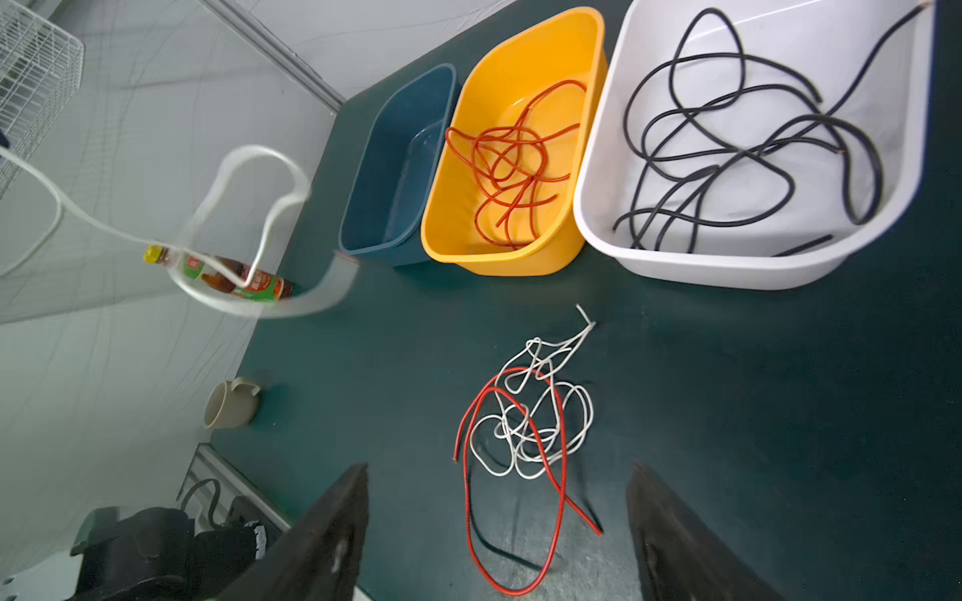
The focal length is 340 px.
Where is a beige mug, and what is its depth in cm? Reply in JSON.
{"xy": [232, 405], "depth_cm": 51.0}
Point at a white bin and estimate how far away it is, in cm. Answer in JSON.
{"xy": [819, 36], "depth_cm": 25.0}
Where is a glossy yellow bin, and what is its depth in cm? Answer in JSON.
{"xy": [556, 51], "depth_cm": 36.8}
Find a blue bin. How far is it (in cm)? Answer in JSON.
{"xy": [396, 178], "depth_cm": 51.5}
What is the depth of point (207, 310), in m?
0.622
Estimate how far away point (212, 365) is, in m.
0.627
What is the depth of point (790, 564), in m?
0.173
